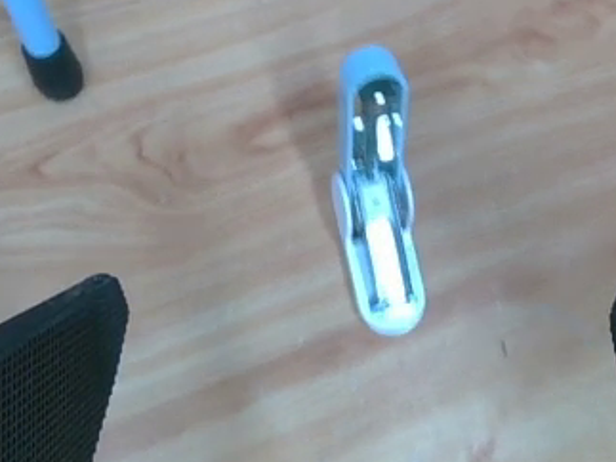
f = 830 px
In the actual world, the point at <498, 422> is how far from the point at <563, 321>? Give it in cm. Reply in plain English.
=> Straight-line distance, the point at <498, 422> to the point at <563, 321>: 5.1 cm.
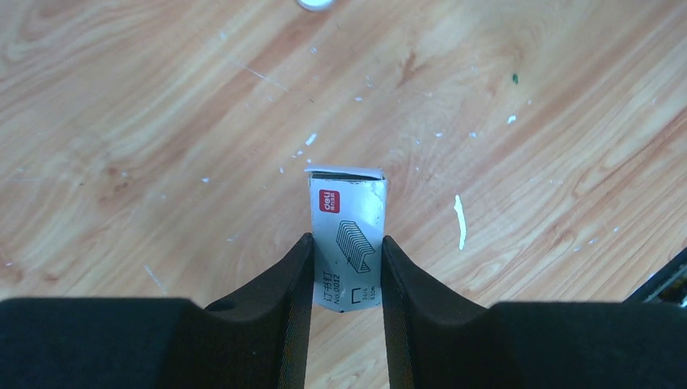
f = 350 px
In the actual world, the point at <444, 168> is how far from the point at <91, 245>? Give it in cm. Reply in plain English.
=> Straight-line distance, the point at <444, 168> to the point at <91, 245>: 22.7 cm.
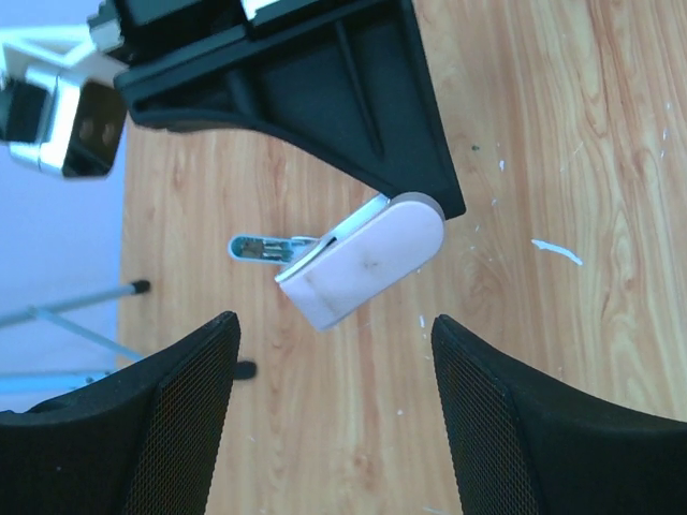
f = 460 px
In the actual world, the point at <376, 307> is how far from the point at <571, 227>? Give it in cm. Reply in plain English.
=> Straight-line distance, the point at <376, 307> to the point at <571, 227>: 15.6 cm.
